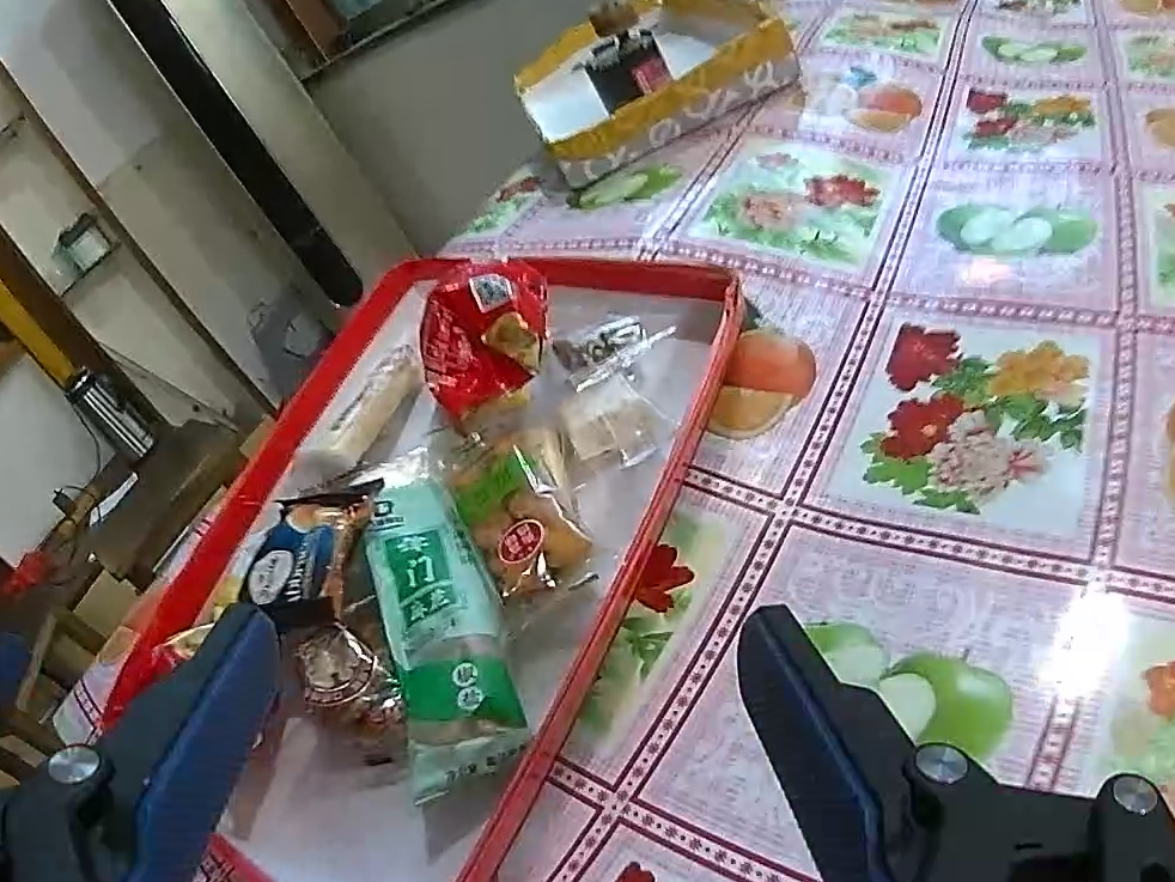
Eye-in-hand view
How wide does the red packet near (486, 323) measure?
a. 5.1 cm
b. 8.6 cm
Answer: a
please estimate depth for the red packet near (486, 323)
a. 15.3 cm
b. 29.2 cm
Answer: b
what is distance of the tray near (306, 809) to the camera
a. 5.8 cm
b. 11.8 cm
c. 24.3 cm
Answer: c
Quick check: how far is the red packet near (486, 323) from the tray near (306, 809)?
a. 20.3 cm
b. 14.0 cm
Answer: a
